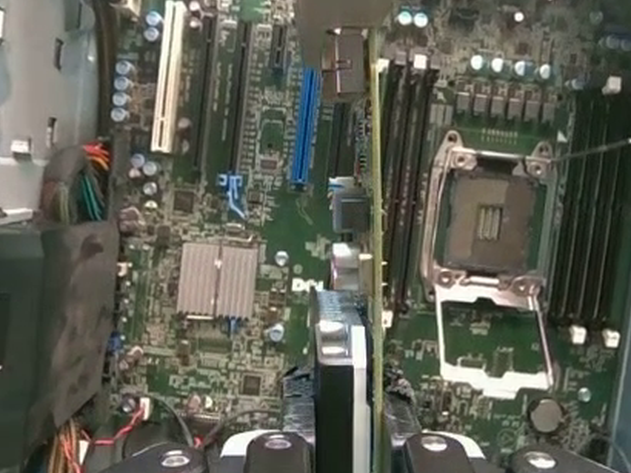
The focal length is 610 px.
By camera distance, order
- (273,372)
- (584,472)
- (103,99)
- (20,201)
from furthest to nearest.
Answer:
(273,372) > (103,99) > (20,201) > (584,472)

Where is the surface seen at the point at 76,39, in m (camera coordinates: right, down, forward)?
(-0.125, -0.103, 0.311)

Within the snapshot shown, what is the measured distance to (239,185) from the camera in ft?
1.18

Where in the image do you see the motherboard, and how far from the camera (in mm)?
[210, 173], 358 mm

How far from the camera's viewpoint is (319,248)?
0.36m

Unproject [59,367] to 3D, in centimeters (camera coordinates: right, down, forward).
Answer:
(-11.8, 6.0, 28.0)

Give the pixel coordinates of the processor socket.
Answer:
(494, 221)

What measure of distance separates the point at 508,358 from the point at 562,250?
73mm

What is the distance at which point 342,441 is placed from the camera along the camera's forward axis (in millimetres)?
128

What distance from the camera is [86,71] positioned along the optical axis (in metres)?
0.33

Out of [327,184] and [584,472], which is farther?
[327,184]

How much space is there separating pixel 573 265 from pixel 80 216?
283mm

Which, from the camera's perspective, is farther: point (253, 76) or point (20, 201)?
point (253, 76)

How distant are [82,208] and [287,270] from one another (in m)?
0.12

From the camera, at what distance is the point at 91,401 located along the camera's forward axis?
34.1 centimetres

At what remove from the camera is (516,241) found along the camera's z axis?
1.198ft

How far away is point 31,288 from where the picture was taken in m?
0.24

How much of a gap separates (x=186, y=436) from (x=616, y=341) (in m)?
0.26

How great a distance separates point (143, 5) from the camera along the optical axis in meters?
0.35

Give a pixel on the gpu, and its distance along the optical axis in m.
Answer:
(340, 365), 0.129 m
